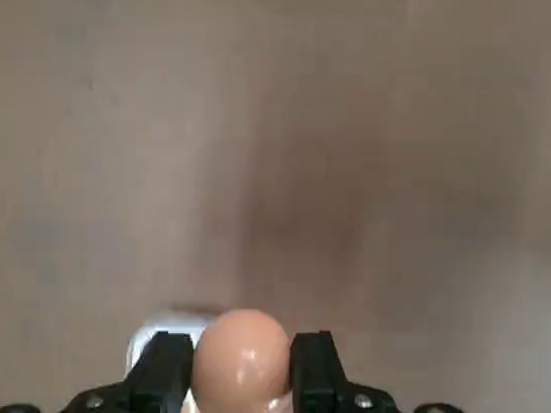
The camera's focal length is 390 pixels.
1. Compute the norm of the vector from the spot at pixel (x=541, y=117) to the spot at pixel (x=365, y=70). I need it in cm. Reply in plain English.
The distance is about 16.2 cm.
2. The spot at pixel (x=541, y=117) is how far from the camera? I need it in cm. Reply in plain English.
The camera is 34.0 cm from the spot at pixel (x=541, y=117).
3. Estimate the distance from the camera to the spot at pixel (x=481, y=26). I need it in cm. Reply in plain English.
That's 32.3 cm.
4. The spot at pixel (x=543, y=391) and the spot at pixel (x=365, y=70): which one is nearer to the camera? Reply in plain English.
It's the spot at pixel (x=365, y=70).
5. How far is the spot at pixel (x=58, y=338) away from the spot at pixel (x=402, y=18)? I need it in cm. Reply in plain English.
I'd say 37.1 cm.
6. What's the depth of the spot at pixel (x=58, y=338) in this frame? I need it in cm. Reply in plain English.
Around 30.1 cm.
